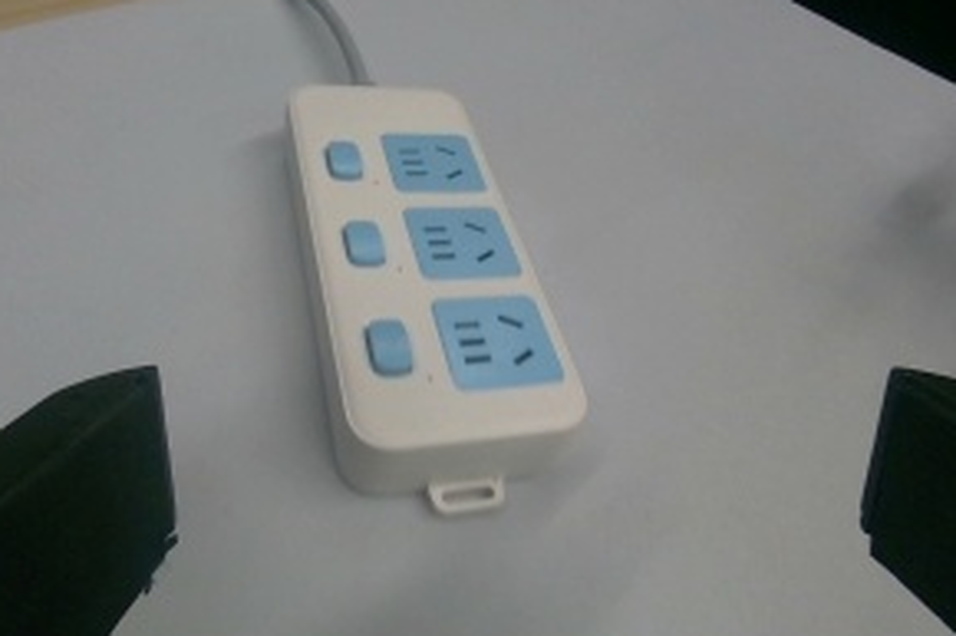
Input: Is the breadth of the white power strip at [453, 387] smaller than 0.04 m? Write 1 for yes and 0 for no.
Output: 0
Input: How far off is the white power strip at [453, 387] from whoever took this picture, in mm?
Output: 204 mm
